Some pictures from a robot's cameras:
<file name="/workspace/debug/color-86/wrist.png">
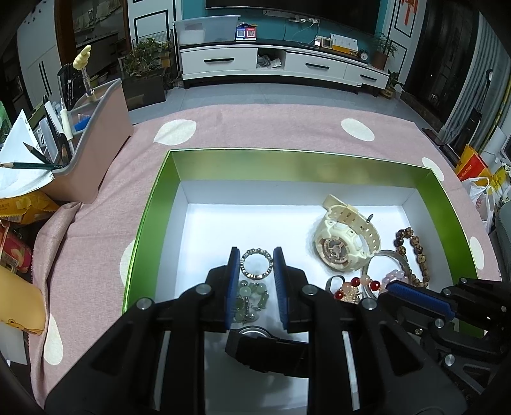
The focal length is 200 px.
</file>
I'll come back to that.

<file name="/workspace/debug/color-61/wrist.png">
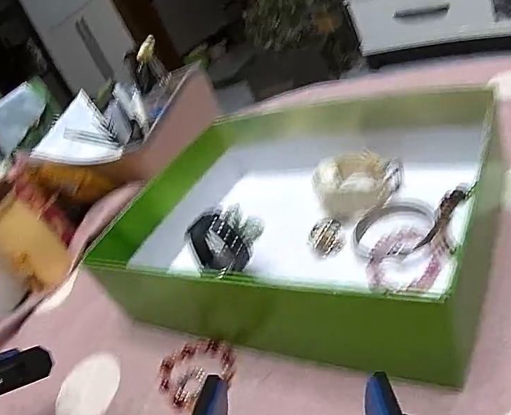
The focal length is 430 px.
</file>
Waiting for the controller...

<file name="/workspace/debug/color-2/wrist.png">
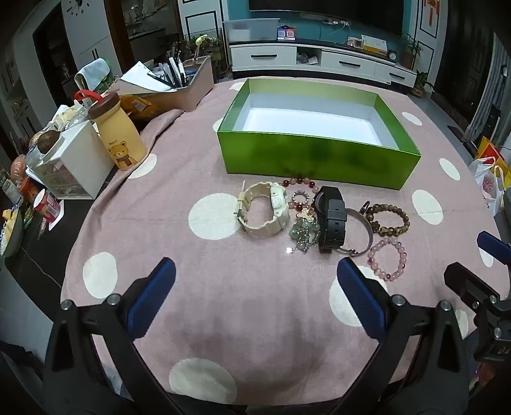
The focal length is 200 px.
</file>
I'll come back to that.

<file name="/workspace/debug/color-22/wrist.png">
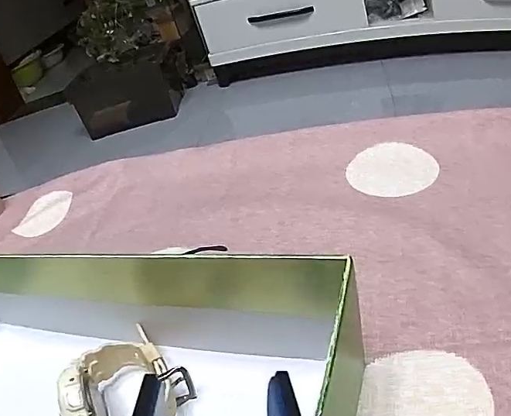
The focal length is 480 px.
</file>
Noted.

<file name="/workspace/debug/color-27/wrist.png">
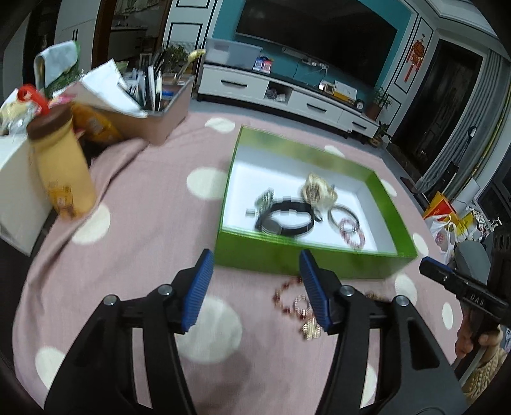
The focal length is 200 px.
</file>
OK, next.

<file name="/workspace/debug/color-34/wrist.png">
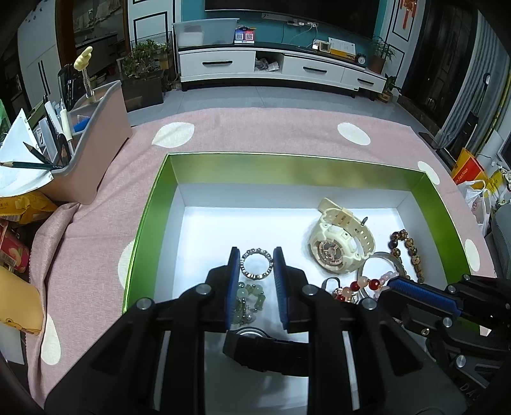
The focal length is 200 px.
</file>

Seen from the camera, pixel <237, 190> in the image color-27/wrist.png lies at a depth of 0.295 m.
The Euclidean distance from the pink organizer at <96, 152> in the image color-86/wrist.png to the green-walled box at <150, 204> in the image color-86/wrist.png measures 0.174 m.
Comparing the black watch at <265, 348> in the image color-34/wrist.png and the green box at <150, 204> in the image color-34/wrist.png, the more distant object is the green box.
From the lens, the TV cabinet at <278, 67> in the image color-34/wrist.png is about 1.394 m away.
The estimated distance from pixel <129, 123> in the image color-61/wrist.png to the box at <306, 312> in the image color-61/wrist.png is 0.456 m.
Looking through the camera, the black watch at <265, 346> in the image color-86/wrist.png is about 0.085 m away.
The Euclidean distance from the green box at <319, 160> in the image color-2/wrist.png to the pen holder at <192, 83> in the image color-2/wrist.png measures 0.346 m.
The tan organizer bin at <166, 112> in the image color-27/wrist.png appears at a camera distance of 0.292 m.
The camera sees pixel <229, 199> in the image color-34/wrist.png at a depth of 0.190 m.
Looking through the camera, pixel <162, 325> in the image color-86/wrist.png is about 0.063 m away.
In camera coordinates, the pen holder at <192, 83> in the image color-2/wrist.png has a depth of 0.375 m.
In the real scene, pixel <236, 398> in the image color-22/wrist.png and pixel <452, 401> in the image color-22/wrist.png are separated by 0.108 m, point to point.
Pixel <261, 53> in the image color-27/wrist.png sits 1.553 m from the camera.
